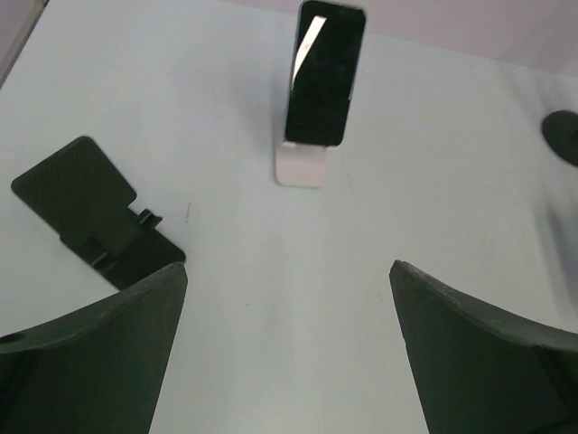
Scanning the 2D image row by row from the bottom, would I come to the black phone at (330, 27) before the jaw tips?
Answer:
no
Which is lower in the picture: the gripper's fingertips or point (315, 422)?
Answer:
point (315, 422)
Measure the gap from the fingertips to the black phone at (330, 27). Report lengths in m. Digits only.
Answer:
0.304
